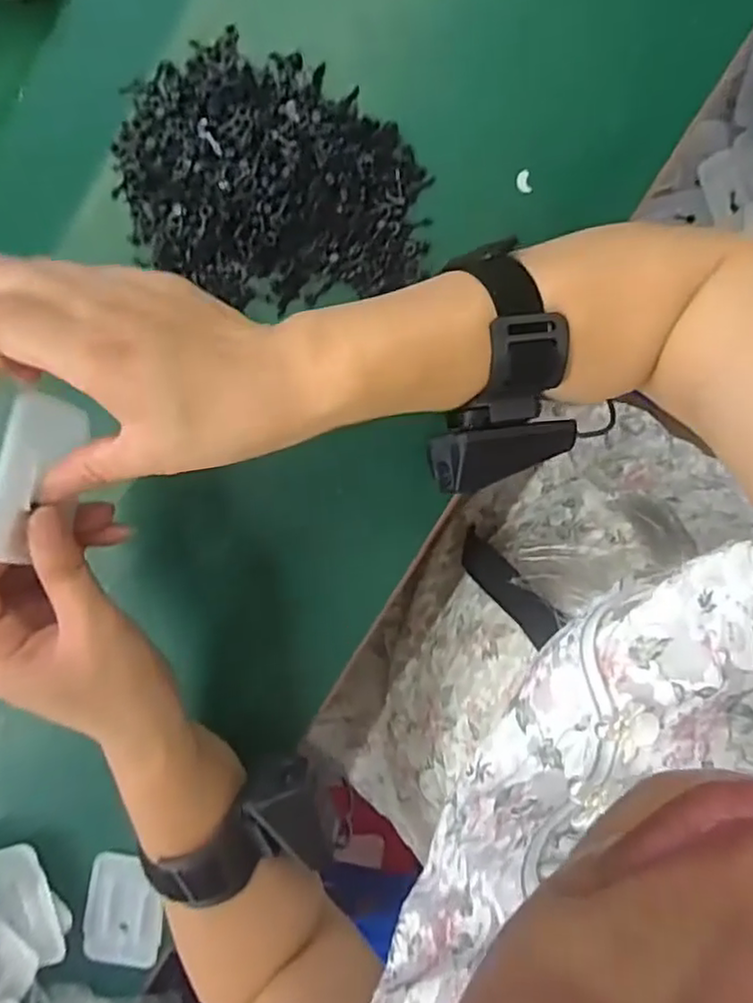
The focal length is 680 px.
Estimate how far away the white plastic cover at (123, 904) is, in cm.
39.2
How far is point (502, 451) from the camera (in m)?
0.309
